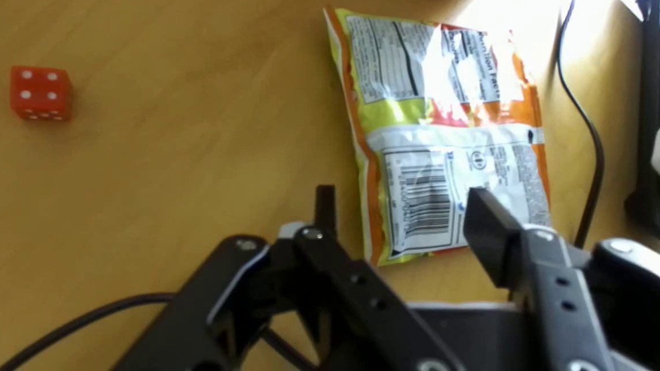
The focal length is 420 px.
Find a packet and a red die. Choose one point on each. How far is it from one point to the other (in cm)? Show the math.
Packet: pixel (440, 89), depth ≈ 20.6 cm
Red die: pixel (39, 83), depth ≈ 14.1 cm
Difference in the image plane ≈ 15.3 cm
Depth difference = 20.6 - 14.1 = 6.5 cm
Straight-line distance = √(difference in the image plane² + depth difference²) = √(15.3² + 6.5²) = 16.6 cm
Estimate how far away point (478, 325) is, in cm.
9.0
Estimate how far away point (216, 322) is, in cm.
8.8
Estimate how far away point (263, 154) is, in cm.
18.3
